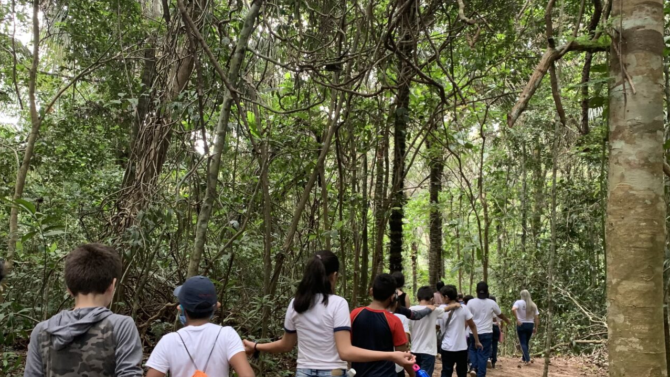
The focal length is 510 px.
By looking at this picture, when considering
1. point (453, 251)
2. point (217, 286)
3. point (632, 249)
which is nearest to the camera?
point (632, 249)

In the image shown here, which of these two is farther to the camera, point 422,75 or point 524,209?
point 524,209

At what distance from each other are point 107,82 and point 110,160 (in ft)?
11.1

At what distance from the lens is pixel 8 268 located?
4426mm

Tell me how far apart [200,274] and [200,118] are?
2416mm

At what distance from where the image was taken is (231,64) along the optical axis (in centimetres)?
407

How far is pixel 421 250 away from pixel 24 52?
1042 inches

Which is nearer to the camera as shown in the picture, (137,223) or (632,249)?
(632,249)

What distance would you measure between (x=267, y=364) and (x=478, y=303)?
3.96 metres

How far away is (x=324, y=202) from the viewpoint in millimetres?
5798

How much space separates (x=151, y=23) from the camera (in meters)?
8.30

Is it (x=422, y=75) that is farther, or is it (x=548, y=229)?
(x=548, y=229)

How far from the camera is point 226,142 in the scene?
6.07 m

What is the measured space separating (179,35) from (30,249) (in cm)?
370

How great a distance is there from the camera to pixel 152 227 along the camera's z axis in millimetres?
4292

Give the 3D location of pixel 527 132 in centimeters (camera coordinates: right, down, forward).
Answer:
(440, -128, 1168)

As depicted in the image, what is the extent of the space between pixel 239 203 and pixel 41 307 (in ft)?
7.57

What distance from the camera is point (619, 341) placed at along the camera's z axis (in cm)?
231

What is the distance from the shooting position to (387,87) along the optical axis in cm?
380

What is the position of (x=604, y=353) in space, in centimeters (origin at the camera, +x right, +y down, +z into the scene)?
(611, 374, 1141)

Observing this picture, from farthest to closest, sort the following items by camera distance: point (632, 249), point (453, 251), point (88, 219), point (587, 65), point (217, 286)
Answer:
point (453, 251), point (88, 219), point (217, 286), point (587, 65), point (632, 249)

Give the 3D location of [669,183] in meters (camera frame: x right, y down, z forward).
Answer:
(3.44, -0.05, 5.22)

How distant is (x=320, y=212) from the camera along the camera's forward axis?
7375 mm
